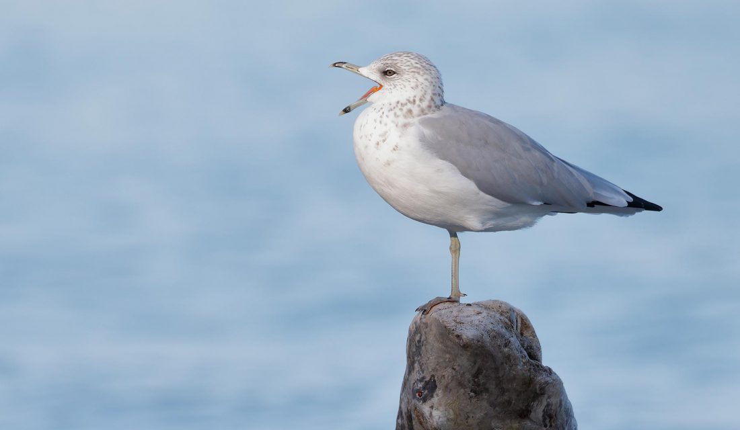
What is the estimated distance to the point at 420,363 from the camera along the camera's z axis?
447 inches

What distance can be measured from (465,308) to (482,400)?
1.06m

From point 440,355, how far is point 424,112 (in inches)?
107

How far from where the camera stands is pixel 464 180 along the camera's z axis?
11.1 m

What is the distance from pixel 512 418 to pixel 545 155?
3094 mm

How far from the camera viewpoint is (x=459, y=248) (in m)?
12.2

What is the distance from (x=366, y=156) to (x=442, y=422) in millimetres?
3036

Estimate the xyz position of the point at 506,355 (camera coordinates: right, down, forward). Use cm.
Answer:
(151, 155, 1120)

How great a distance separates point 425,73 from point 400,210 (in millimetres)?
1570

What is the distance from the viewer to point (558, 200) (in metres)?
11.8

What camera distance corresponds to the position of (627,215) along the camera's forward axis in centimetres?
1262

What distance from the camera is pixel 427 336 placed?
11328mm

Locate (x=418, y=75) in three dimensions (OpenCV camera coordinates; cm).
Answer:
(55, -157, 1138)

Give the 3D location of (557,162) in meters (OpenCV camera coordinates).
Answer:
(2.22, -0.62, 12.05)

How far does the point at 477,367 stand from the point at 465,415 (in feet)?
1.74

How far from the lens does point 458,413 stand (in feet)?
36.3

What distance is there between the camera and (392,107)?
1130cm

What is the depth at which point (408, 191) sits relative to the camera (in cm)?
1108
